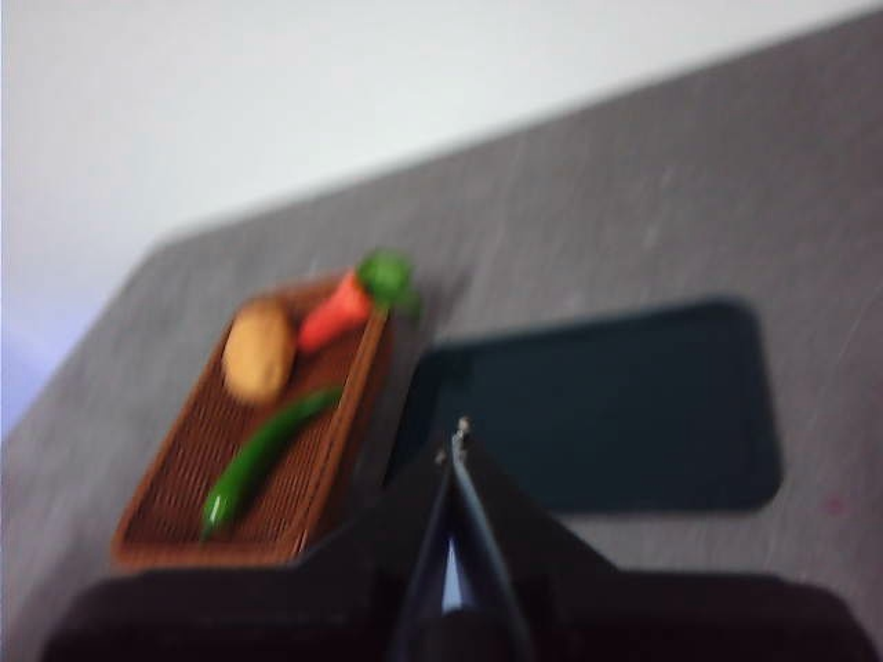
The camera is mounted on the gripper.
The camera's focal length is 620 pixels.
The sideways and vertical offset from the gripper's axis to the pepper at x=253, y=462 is 168 millimetres left and 222 millimetres down.
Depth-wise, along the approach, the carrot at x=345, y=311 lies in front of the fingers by 402 millimetres.
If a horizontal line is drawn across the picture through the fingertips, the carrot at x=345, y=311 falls above it.
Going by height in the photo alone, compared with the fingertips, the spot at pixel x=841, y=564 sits lower.
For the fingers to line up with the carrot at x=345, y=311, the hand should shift 92 millimetres left.
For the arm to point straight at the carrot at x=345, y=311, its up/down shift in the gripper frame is 108 millimetres down.
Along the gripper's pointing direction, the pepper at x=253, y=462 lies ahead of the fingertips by 344 millimetres.
